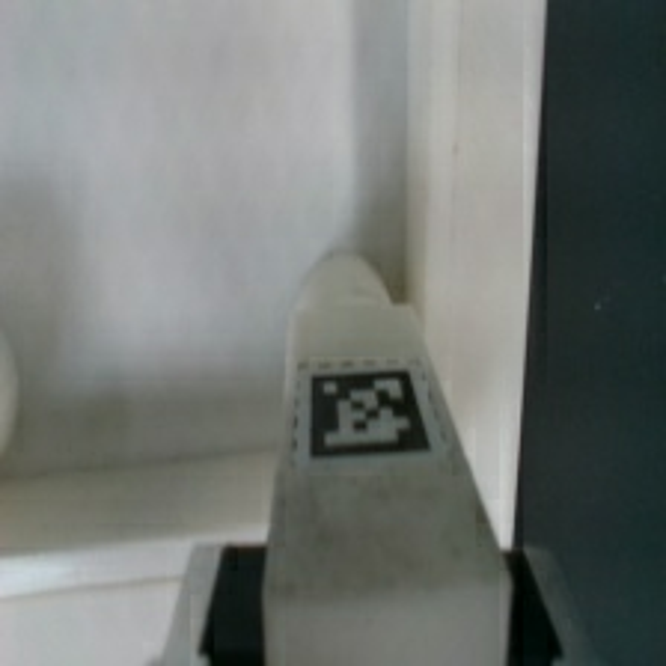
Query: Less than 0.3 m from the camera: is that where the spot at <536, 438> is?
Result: yep
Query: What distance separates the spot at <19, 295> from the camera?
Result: The distance between the camera and the spot at <19, 295> comes out to 0.135 m.
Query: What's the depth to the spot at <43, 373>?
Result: Seen from the camera, the spot at <43, 373> lies at a depth of 0.140 m.
